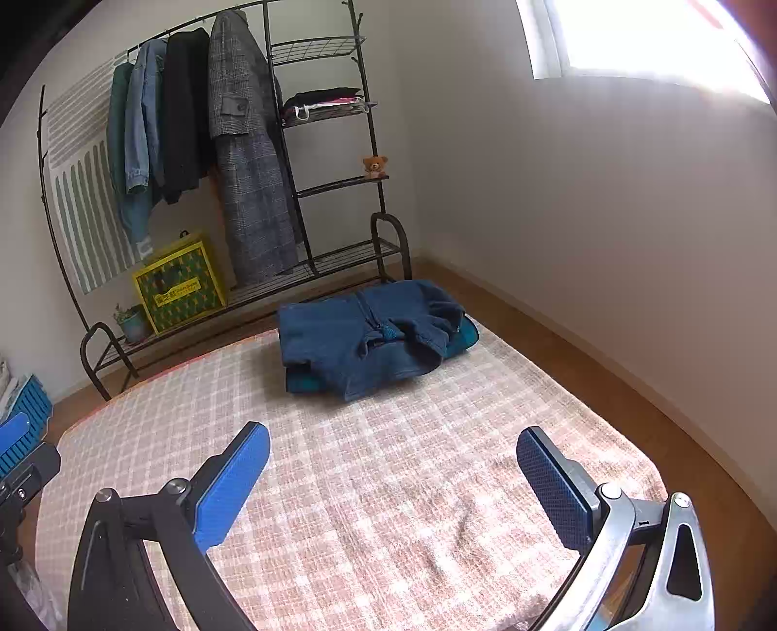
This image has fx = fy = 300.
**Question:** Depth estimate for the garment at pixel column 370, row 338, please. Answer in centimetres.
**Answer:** 41.9 centimetres

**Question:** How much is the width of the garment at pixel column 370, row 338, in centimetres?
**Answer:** 26.6 centimetres

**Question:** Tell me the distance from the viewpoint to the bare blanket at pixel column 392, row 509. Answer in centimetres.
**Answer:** 26.5 centimetres

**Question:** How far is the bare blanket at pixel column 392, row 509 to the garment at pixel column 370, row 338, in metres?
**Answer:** 0.232 metres

